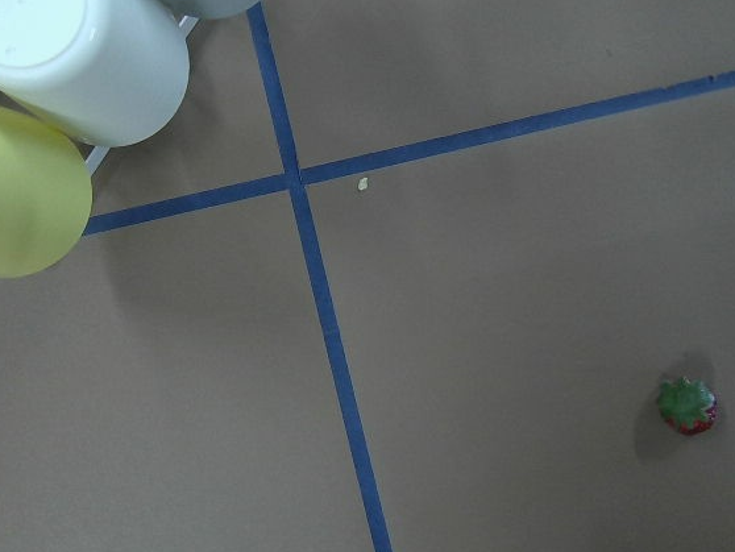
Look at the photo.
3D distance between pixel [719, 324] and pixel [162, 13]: 0.354 metres
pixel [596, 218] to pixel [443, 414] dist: 0.150 metres
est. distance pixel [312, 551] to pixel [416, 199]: 0.216 metres
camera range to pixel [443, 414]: 0.366 metres
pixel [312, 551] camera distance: 0.361 metres
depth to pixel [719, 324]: 0.376 metres
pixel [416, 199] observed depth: 0.366 metres
